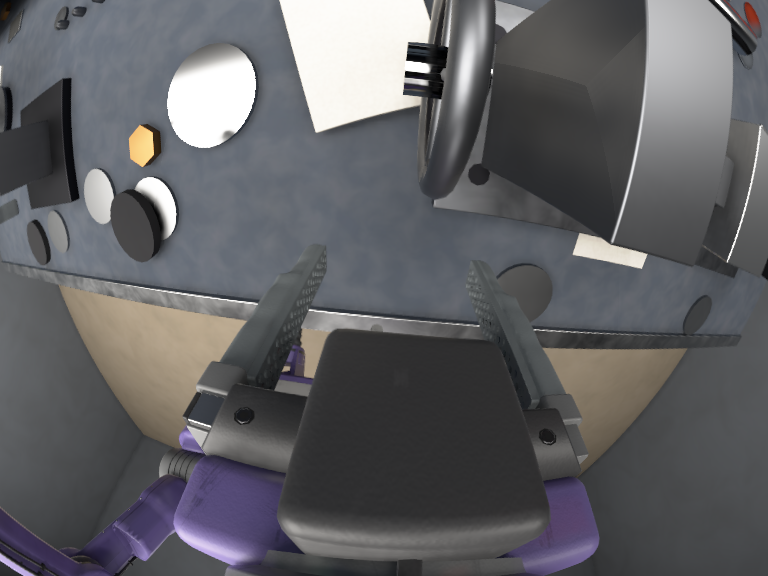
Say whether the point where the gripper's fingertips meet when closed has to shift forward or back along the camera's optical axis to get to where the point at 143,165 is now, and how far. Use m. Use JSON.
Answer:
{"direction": "forward", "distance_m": 0.160}

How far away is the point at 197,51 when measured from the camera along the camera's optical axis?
25.6cm

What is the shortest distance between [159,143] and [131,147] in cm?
5.6

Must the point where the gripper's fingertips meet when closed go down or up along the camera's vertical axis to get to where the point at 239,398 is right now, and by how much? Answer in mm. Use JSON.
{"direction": "down", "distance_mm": 38}

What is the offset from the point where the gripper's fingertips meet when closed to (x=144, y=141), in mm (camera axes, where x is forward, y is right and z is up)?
(141, -367, 207)

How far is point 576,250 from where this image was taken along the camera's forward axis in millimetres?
386

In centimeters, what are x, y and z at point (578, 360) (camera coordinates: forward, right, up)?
(153.0, 119.1, -44.4)

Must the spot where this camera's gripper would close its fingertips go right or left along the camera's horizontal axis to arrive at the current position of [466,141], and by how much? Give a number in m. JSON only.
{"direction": "right", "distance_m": 0.033}

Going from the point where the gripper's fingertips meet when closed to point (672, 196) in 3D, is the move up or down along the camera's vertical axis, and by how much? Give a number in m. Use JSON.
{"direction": "up", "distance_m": 0.031}

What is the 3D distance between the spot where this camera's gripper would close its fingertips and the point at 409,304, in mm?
286

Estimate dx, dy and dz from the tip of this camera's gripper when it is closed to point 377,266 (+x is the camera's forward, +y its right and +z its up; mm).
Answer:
(252, -17, 17)

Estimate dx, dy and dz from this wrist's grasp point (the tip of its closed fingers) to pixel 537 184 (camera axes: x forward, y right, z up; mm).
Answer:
(14, 100, 60)

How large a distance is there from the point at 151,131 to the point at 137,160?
0.06m

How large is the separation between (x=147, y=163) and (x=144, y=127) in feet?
0.19

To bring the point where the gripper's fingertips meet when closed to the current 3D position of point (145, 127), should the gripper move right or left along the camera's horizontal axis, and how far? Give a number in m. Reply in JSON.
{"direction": "left", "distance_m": 0.364}

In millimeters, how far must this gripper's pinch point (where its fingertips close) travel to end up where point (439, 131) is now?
77

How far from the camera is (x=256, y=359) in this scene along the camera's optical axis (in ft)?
0.28

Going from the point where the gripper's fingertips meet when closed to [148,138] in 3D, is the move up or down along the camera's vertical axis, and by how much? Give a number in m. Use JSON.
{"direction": "up", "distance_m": 0.209}

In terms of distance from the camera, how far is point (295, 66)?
0.938 ft

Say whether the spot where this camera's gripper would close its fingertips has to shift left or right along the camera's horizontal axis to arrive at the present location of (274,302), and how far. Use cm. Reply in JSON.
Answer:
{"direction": "left", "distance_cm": 5.0}
